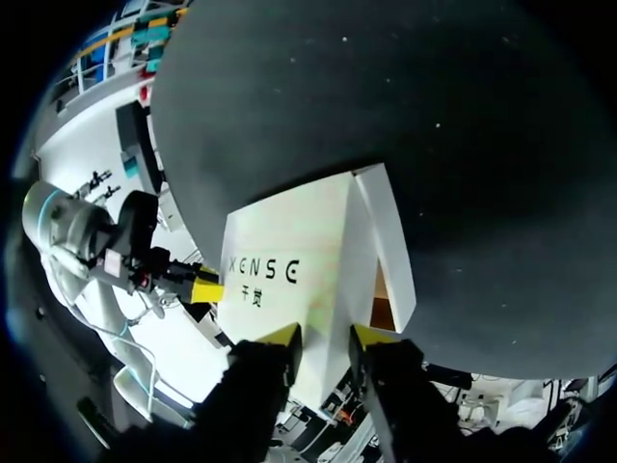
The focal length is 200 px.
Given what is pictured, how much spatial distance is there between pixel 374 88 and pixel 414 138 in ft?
0.145

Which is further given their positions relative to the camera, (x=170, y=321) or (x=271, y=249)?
(x=170, y=321)

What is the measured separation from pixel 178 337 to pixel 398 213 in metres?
3.540

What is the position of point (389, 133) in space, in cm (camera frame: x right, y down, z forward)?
(4.6, -7.7, 11.7)

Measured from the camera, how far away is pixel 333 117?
13.3 cm

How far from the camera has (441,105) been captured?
0.085 m

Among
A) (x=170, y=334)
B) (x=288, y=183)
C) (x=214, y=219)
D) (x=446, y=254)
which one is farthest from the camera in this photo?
(x=170, y=334)

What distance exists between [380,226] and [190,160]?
40.4cm

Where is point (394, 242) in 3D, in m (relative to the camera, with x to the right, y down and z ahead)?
(0.053, -0.003, 0.142)

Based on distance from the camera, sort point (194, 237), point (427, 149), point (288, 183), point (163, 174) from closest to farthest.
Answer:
1. point (427, 149)
2. point (288, 183)
3. point (194, 237)
4. point (163, 174)

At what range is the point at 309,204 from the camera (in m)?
0.138

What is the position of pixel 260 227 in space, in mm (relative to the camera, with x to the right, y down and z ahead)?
(-58, -19, 185)

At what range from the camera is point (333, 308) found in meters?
0.111

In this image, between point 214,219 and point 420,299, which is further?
point 214,219

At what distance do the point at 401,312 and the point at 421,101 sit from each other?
0.160 meters

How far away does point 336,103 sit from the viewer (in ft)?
0.406

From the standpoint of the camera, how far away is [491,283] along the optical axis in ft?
0.400

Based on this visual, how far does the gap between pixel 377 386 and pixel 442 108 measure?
0.149m

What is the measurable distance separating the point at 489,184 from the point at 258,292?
199 mm

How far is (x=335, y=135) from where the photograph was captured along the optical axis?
141 mm

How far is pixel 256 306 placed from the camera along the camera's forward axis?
171 mm

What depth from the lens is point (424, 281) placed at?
0.165 meters

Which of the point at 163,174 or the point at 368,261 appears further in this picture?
the point at 163,174
